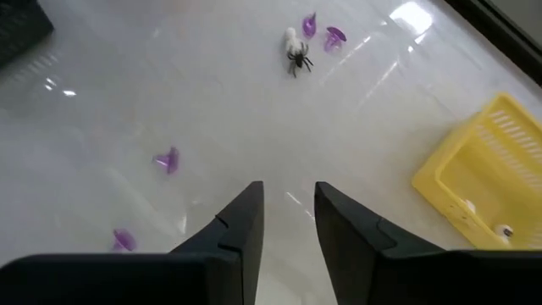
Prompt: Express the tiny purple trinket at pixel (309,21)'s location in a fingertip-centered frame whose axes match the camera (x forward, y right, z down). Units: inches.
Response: (7.6, 1.3, -6.3)

